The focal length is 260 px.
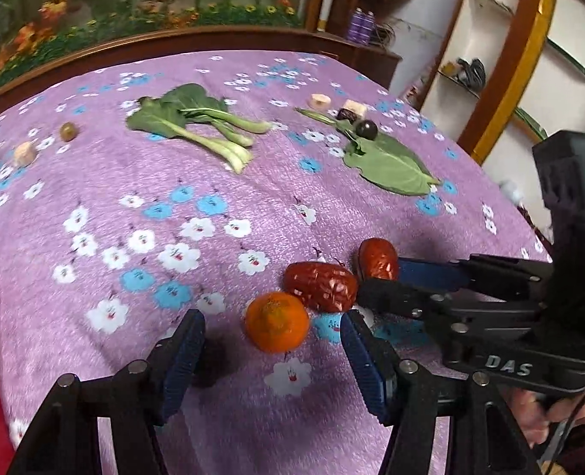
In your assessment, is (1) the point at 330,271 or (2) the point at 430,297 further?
(1) the point at 330,271

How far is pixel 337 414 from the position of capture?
120 mm

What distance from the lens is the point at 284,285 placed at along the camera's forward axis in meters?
0.161

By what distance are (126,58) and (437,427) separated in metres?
1.333

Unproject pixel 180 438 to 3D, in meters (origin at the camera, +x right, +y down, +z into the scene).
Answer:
(-0.054, 0.101, 0.095)

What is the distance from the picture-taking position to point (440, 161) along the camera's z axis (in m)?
0.330

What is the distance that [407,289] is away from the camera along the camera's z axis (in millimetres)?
128

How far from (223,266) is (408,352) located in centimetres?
13.5

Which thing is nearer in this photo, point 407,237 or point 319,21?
point 407,237

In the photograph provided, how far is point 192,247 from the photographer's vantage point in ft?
0.545

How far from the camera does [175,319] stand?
0.135m

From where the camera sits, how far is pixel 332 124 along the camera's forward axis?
314 mm

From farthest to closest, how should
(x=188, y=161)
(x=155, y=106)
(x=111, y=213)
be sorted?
1. (x=155, y=106)
2. (x=188, y=161)
3. (x=111, y=213)

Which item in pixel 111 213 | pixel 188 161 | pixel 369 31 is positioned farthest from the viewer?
pixel 369 31

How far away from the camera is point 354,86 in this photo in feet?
1.483

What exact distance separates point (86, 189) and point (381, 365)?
0.813 feet

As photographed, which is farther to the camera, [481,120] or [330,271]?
[481,120]

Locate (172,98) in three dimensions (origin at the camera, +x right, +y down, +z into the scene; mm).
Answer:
(-138, -166, 256)

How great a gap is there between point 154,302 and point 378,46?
5.669ft

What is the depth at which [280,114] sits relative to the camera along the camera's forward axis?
30.8cm

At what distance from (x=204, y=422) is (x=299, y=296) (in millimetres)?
91

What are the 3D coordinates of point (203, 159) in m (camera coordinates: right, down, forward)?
(-0.080, -0.071, 0.221)

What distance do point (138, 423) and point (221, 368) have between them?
0.086 metres
